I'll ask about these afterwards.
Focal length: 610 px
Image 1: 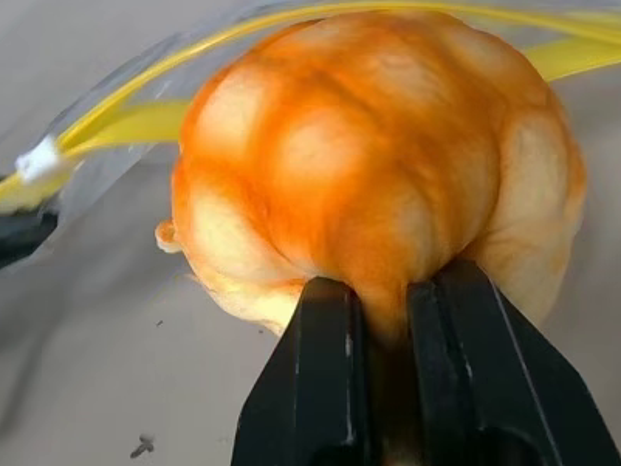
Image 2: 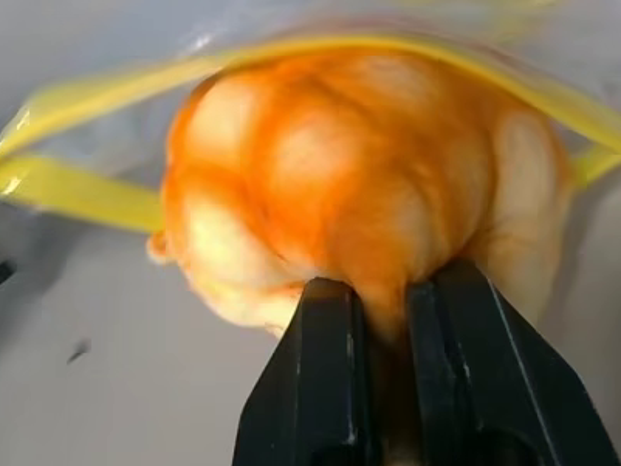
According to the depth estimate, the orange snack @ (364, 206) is 7.9 centimeters from the camera.
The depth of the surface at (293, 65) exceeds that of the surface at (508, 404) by 3.5 centimeters.
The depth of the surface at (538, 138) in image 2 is 10.0 centimeters.
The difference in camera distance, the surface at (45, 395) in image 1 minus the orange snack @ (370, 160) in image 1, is 13.8 centimeters.
